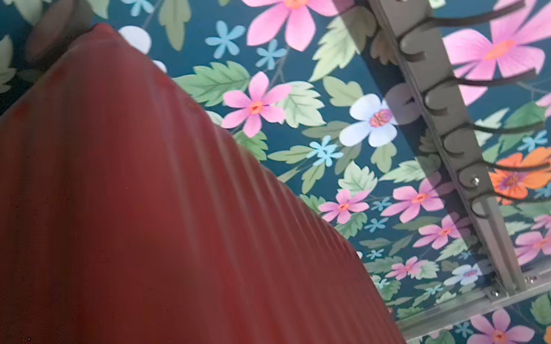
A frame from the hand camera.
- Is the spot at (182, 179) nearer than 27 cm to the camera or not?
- yes
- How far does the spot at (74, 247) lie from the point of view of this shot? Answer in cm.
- approximately 13.0 cm
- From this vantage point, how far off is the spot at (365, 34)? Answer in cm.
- approximately 39.6 cm
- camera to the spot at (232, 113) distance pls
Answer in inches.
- approximately 15.7 in
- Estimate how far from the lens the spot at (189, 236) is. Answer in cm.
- approximately 15.4 cm
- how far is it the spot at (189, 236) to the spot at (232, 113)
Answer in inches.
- approximately 10.2 in
